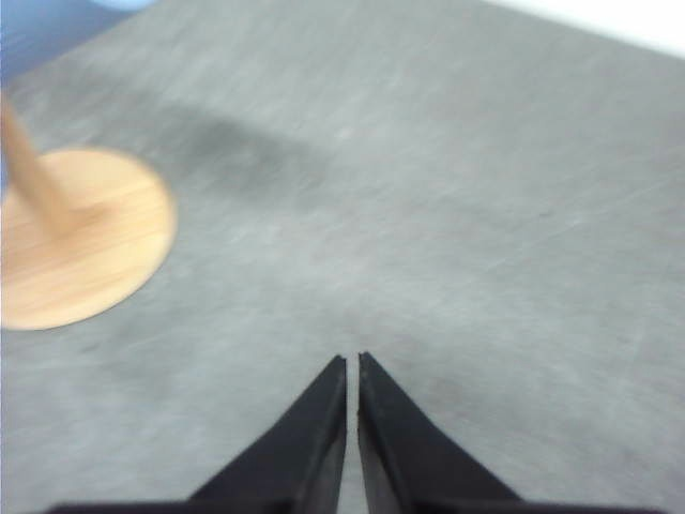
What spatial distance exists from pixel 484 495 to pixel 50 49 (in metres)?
0.214

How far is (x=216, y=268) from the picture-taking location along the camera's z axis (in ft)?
1.149

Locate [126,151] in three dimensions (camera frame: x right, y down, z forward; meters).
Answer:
(-0.187, -0.087, 0.405)

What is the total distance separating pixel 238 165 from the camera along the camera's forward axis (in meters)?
0.406

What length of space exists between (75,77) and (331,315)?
13.27 inches

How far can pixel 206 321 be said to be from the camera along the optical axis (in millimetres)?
327

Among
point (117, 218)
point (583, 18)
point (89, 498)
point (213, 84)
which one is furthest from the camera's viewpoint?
point (583, 18)

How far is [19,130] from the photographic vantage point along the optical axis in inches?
10.51

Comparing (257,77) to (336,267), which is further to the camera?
(257,77)

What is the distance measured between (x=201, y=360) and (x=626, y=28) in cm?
55.7

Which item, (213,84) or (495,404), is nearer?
(495,404)

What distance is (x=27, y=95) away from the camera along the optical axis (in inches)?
17.04

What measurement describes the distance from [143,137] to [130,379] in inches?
8.42

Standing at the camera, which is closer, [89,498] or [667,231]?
[89,498]

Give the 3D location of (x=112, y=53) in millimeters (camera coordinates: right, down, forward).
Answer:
(-232, -197, 473)

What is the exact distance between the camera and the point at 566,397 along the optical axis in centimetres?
31.6

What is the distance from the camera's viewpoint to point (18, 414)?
28.6 cm

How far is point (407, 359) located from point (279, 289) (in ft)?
0.332

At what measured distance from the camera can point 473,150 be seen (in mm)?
436

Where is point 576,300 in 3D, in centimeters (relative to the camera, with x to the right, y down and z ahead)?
(16.5, 3.3, 35.7)

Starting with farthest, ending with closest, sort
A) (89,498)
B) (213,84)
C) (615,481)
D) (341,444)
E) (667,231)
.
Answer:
(213,84), (667,231), (615,481), (89,498), (341,444)

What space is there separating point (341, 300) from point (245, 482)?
0.272 m

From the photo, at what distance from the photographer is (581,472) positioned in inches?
11.46
